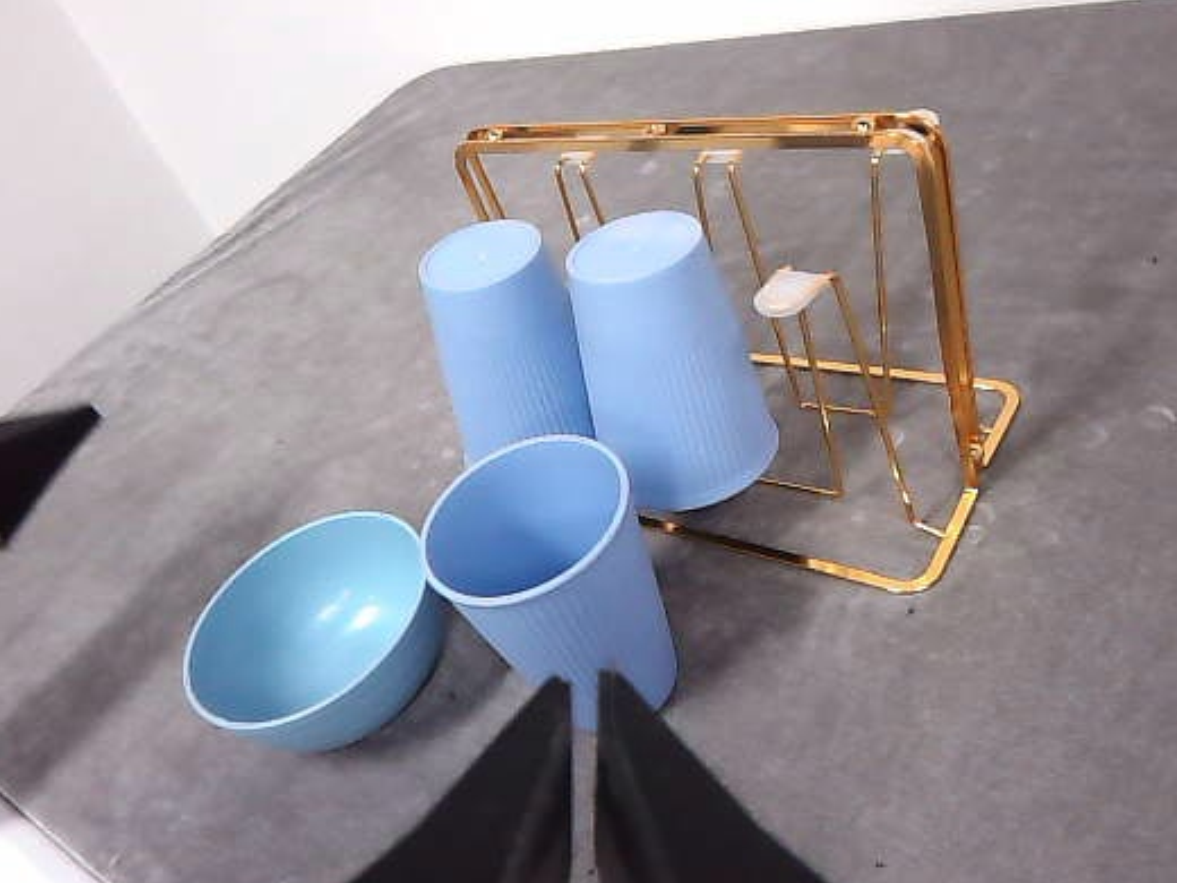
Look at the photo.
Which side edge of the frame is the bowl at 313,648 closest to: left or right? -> Left
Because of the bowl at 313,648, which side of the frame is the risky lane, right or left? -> Left
